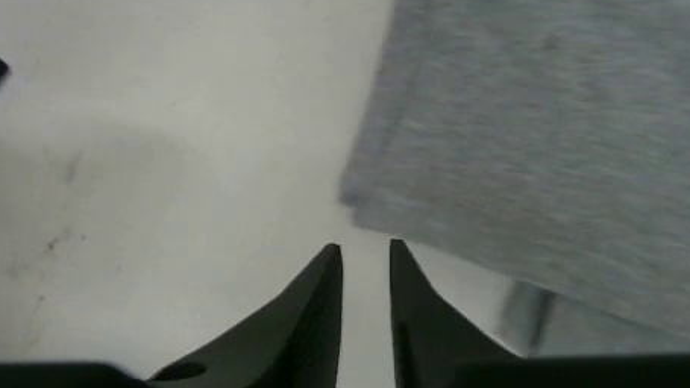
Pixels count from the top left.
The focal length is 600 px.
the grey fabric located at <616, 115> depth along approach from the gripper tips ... 3.1 in.
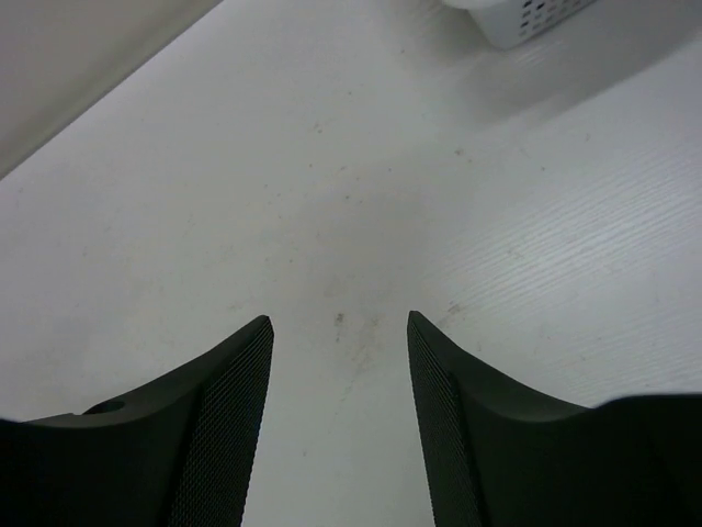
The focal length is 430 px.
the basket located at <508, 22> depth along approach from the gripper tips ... 10.0 in.
